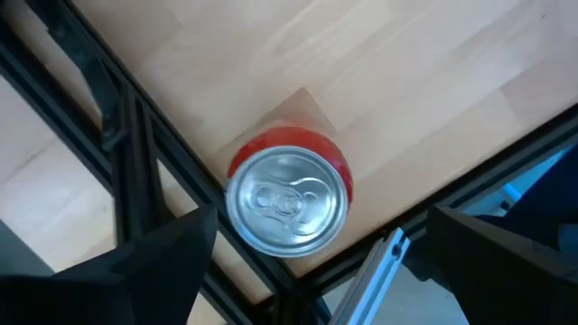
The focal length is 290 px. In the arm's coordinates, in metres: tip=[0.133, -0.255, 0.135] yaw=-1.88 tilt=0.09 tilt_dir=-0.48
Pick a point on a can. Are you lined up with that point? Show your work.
Can: pixel (290, 188)
Where the gripper would land: (313, 194)
Error right in the image ~ -0.010 m
Error up in the image ~ 0.003 m
Image right, in the arm's axes = (cos(yaw), sin(yaw)) = (cos(-1.88), sin(-1.88)) = (-0.304, -0.953)
Image up, in the arm's axes = (-sin(yaw), cos(yaw)) = (0.953, -0.304)
Move = error right * image right + error up * image up = -0.010 * (-0.304, -0.953) + 0.003 * (0.953, -0.304) = (0.006, 0.009) m
New position = tip + move = (0.133, -0.255) + (0.006, 0.009) = (0.139, -0.246) m
Length of the move = sqrt(0.006**2 + 0.009**2) = 0.011 m
Lined up (within 0.02 m)? 0.011 < 0.02, so yes
